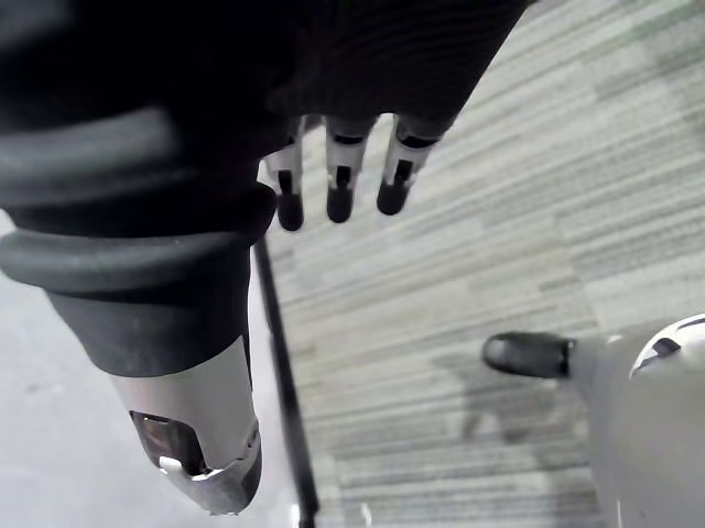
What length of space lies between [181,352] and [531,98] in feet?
2.245

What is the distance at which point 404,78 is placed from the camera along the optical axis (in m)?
0.065

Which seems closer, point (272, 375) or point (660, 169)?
point (660, 169)

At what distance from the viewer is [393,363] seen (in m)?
0.599

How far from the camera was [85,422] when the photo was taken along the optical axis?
36.8 cm

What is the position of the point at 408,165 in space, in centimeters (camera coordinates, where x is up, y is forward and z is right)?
(4.3, 13.1, 2.5)

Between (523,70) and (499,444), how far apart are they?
62.2 cm

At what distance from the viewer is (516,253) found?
0.532 meters

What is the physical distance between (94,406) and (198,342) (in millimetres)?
434

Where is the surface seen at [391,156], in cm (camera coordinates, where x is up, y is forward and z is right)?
(4.6, 12.9, 1.8)

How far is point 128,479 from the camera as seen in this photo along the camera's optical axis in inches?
15.22

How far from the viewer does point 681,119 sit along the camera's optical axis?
1.516ft

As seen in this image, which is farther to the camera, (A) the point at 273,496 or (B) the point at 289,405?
(B) the point at 289,405

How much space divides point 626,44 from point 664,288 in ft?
1.274

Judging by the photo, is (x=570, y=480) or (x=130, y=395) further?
(x=570, y=480)

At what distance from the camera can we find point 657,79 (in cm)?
48.4

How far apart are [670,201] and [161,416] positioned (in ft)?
2.082

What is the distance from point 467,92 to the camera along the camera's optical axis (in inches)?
3.06

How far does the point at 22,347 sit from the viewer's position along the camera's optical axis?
340 millimetres

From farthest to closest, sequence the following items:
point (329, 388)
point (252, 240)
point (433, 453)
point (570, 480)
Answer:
point (329, 388) → point (433, 453) → point (570, 480) → point (252, 240)

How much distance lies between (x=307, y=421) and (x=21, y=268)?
0.684 meters

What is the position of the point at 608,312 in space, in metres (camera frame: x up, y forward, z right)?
(-0.053, 0.464, 0.371)

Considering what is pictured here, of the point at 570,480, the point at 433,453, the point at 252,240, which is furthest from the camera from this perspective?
the point at 433,453
